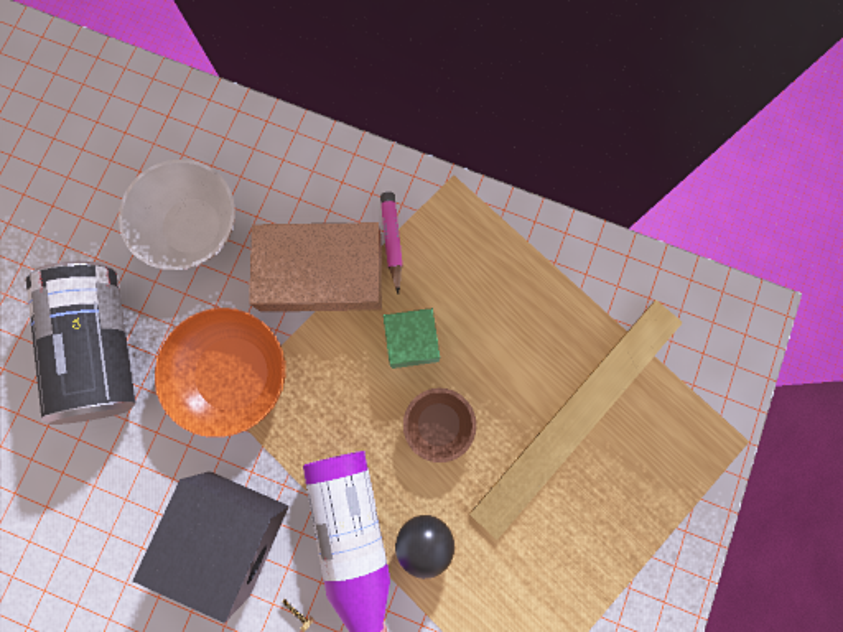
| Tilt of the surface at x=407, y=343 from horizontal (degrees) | 0 |
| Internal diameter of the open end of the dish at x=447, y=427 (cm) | 5 |
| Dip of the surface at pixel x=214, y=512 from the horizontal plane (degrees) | 0 |
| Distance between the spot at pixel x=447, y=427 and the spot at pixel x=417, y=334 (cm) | 9 |
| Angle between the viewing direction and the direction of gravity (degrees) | 10 |
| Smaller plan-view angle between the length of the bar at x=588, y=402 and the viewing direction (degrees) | 42 |
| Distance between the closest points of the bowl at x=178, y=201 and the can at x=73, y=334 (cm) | 2 |
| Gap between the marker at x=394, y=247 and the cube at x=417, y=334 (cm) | 2 |
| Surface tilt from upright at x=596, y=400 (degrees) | 90 |
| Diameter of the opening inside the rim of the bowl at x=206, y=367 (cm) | 10 |
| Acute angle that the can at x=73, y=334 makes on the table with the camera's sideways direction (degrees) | 77 |
